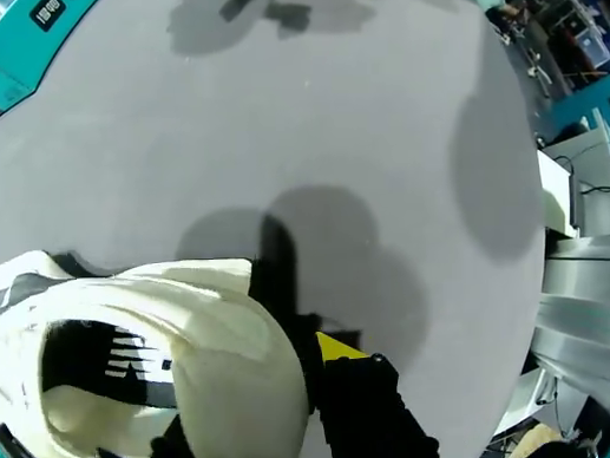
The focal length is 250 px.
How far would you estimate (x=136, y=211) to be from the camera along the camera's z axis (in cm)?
14.1

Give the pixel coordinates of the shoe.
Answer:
(137,352)

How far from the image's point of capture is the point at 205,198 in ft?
0.477

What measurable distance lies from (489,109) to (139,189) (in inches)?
11.93

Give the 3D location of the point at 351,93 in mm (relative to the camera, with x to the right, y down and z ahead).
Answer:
(33, -97, 159)

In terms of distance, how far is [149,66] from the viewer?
5.87 inches

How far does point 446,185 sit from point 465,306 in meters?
0.091

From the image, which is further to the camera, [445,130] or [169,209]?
[445,130]

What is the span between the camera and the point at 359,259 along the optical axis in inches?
5.91

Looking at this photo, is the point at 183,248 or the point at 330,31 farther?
the point at 330,31

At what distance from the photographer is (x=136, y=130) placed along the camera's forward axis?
145 millimetres

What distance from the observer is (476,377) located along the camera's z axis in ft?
0.493

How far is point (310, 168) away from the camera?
0.152m

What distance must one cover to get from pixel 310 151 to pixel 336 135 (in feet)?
0.070

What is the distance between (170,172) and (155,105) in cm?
6.2

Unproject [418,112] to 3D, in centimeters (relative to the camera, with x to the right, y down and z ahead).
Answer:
(8.6, -9.0, 16.2)

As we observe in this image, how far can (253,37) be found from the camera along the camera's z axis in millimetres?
157
